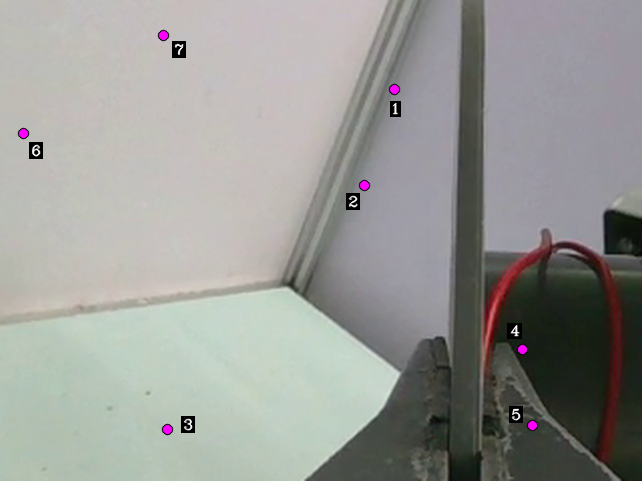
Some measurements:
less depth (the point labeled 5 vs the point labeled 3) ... point labeled 5
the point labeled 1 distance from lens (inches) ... 41.4
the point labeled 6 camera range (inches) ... 30.8
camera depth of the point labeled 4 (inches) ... 6.1
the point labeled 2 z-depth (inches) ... 43.0
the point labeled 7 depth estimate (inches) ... 32.6
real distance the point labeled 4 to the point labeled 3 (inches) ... 25.6
